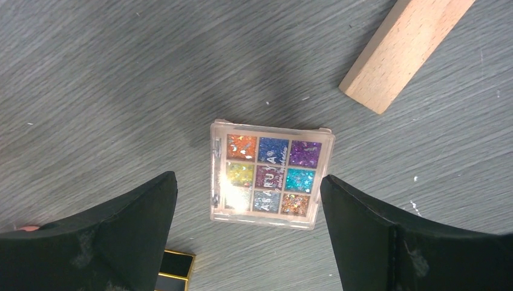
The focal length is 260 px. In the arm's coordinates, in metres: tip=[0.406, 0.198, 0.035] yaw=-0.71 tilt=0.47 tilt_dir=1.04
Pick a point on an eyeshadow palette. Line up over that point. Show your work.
Eyeshadow palette: pixel (270, 160)
Where the gripper would land: (250, 166)
Gap right in the picture ~ 0.012 m
Gap up in the picture ~ 0.005 m
Picture right, in the arm's axes = (cos(yaw), sin(yaw)) = (cos(-0.71), sin(-0.71)) = (0.758, -0.652)
Picture up, in the arm's axes = (-sin(yaw), cos(yaw)) = (0.652, 0.758)
Move = gap right * picture right + gap up * picture up = 0.012 * (0.758, -0.652) + 0.005 * (0.652, 0.758) = (0.012, -0.004) m
Target = tip + move = (0.406, 0.198) + (0.012, -0.004) = (0.418, 0.194) m
Length of the move = sqrt(0.012**2 + (-0.004)**2) = 0.013 m
Lined up before the move (within 0.02 m)? 0.013 < 0.02, so yes
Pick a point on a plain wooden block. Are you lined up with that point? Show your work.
Plain wooden block: pixel (421, 20)
Where the gripper would land: (250, 166)
Gap right in the picture ~ 0.079 m
Gap up in the picture ~ 0.082 m
Picture right, in the arm's axes = (cos(yaw), sin(yaw)) = (cos(-0.71), sin(-0.71)) = (0.758, -0.652)
Picture up, in the arm's axes = (-sin(yaw), cos(yaw)) = (0.652, 0.758)
Move = gap right * picture right + gap up * picture up = 0.079 * (0.758, -0.652) + 0.082 * (0.652, 0.758) = (0.113, 0.011) m
Target = tip + move = (0.406, 0.198) + (0.113, 0.011) = (0.519, 0.209) m
Length of the move = sqrt(0.113**2 + 0.011**2) = 0.114 m
Lined up (within 0.02 m)? 0.114 >= 0.02, so no
